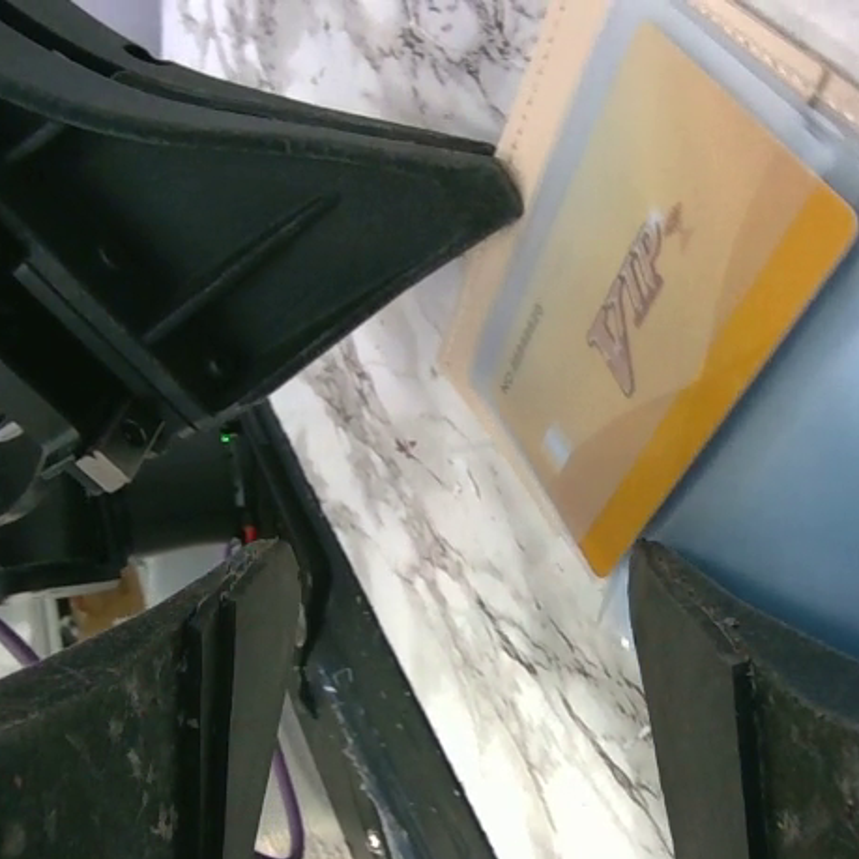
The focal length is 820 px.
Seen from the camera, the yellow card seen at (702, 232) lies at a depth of 12.8 centimetres.
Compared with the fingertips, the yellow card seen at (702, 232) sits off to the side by 3.9 centimetres to the right.
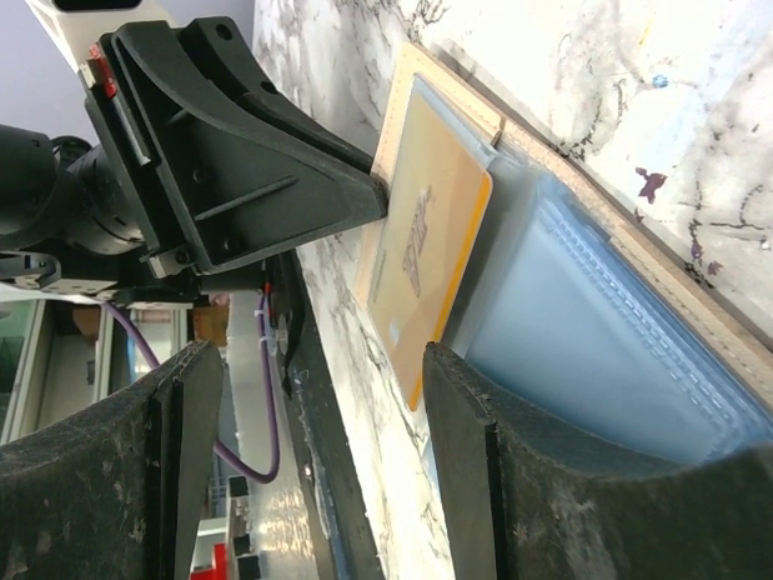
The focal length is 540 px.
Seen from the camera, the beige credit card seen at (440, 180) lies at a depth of 14.2 centimetres.
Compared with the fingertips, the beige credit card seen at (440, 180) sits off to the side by 3.2 centimetres to the right.
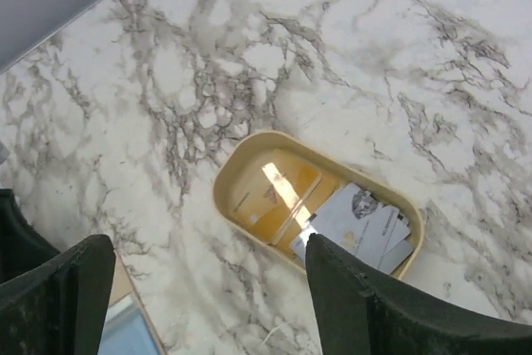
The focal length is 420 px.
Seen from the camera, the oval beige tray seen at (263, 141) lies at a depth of 41.5 centimetres.
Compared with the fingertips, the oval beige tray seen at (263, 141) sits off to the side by 4.7 centimetres to the right.
